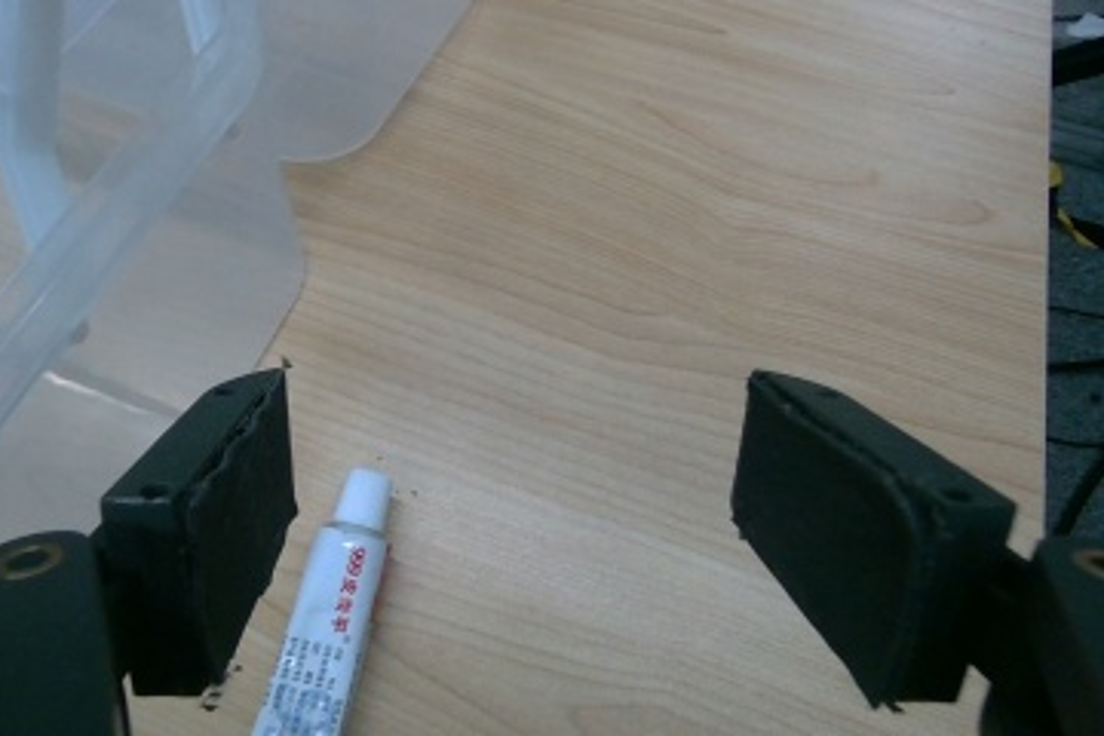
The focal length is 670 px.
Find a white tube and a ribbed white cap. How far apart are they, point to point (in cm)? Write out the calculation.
White tube: pixel (323, 651), depth ≈ 17.1 cm
Ribbed white cap: pixel (369, 486), depth ≈ 19.6 cm
Offset in the image plane ≈ 3.9 cm
Depth offset = 19.6 - 17.1 = 2.5 cm
Straight-line distance = sqrt(offset in the image plane^2 + depth offset^2) = sqrt(3.9^2 + 2.5^2) = 4.6 cm
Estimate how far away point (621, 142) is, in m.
0.268
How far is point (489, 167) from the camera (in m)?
0.261
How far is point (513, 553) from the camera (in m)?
0.197
